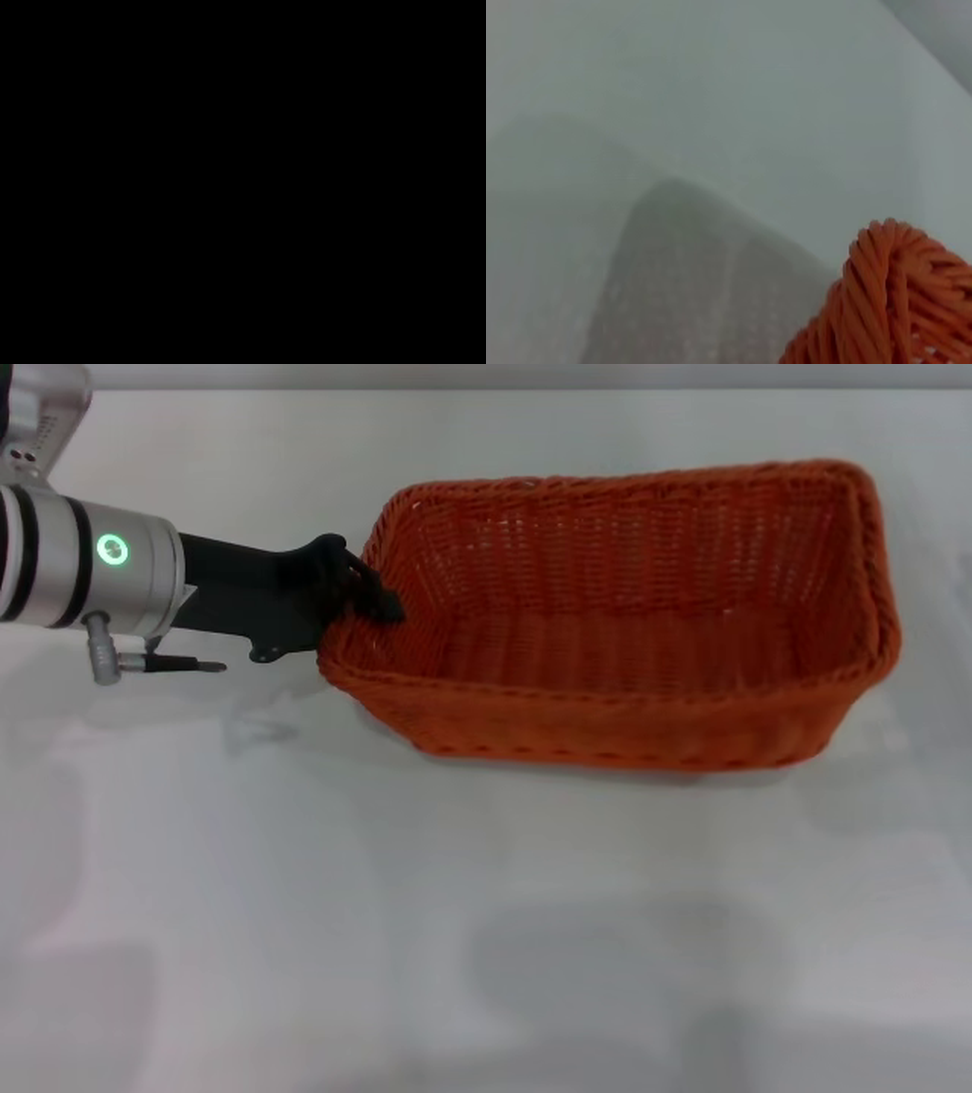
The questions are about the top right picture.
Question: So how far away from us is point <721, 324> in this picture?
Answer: It's roughly 293 mm from the lens.

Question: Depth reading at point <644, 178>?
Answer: 281 mm.

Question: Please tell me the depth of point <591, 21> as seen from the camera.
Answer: Somewhere near 283 mm.

